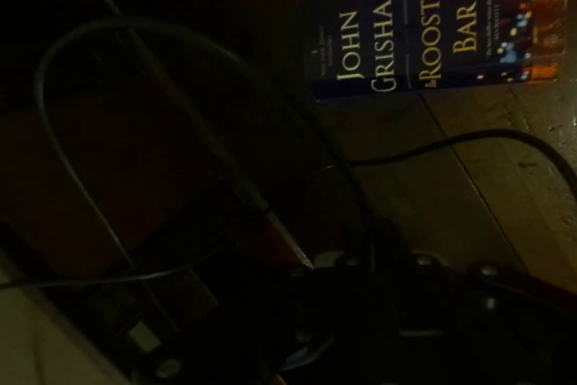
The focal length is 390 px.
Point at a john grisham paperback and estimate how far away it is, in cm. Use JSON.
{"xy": [389, 46], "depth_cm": 31.1}
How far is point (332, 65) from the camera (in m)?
0.33
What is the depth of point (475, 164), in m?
0.37
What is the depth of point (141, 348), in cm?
33.5
